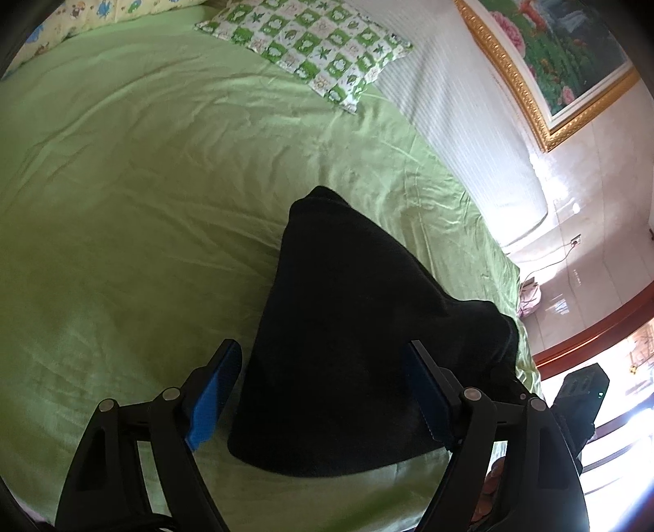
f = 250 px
> Find the green bed sheet. Give the pixel, then the depth in cm.
(143, 197), 12 centimetres
> Work out how far pixel (440, 238) is from the camera's viewpoint. Round it.
39 centimetres.
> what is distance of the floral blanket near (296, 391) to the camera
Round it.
No floral blanket in this image.
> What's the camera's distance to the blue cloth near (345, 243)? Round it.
Blue cloth not visible.
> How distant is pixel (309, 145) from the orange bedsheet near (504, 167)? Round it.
Not visible.
> I need to know: is pixel (216, 278) nearer the camera than pixel (112, 330) is? (Y/N)
N.
